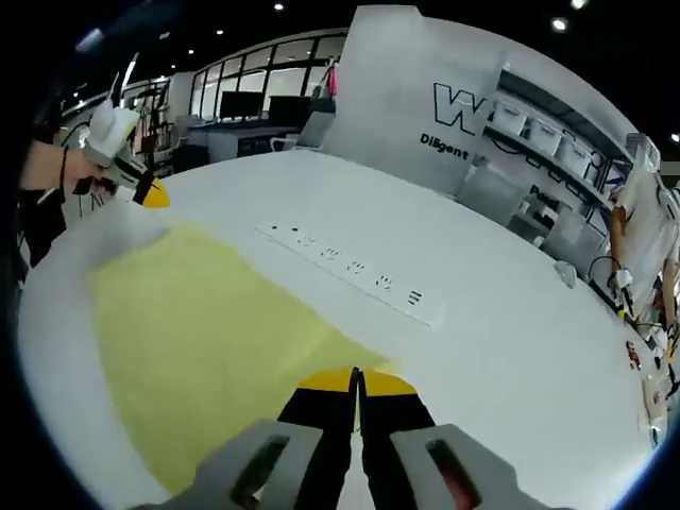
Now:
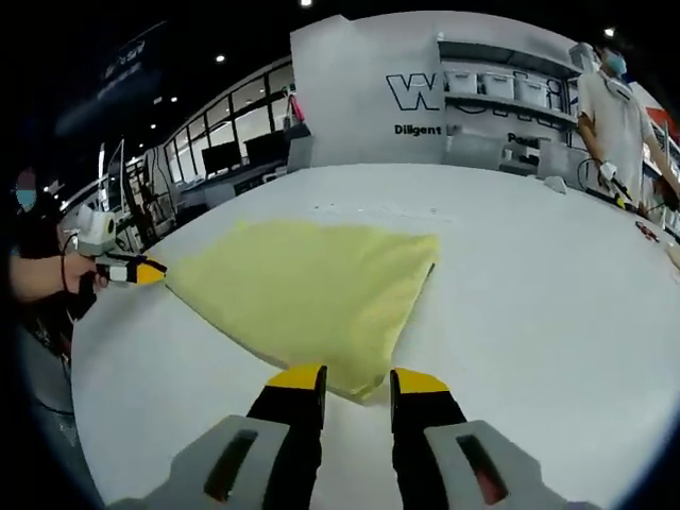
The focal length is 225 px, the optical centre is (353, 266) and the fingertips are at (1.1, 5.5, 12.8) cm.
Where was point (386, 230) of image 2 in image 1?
[337, 326]
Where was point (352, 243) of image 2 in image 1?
[293, 330]
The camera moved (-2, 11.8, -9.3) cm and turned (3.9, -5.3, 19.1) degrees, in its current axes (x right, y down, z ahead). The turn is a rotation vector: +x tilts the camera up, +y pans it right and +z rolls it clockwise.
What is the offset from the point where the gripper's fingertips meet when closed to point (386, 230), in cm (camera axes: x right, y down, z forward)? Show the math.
Match in image 1: (337, 326)
Lens distortion: small
Corrected for the turn = (337, 326) rotated by (-3.9, 5.3, -19.1) degrees = (381, 341)
Parallax in y = 341 - 230 = 111 px
Pixels from centre = 341 - 266 = 75 px
Depth = (focal length * move down - pixels from centre * move ahead) / parallax = (225 * 11.8 - 75 * (-9.3)) / 111 = (2655 - (-697.5)) / 111 = 3352.5 / 111 = 30.2 cm
Right of the camera: about 4.5 cm
Down from the camera: about -5.0 cm
From the fingertips = (right, down, depth) - fingertips = (4.5, -5.0, 30.2) - (1.1, 5.5, 12.8) = (3.4, -10.5, 17.4) cm
Is that point where the fingertips would close? no
